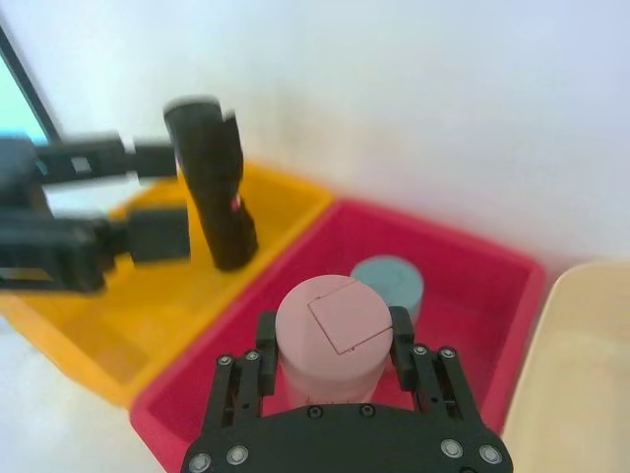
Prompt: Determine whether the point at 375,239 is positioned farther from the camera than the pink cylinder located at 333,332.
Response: Yes.

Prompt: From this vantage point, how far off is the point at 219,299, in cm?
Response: 27.6 centimeters.

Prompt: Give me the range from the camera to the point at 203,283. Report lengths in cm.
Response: 38.0 centimeters.

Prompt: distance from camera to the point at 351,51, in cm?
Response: 29.4 centimeters.

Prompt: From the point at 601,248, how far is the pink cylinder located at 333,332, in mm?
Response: 234 millimeters.

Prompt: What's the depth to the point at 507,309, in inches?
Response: 12.2 inches.

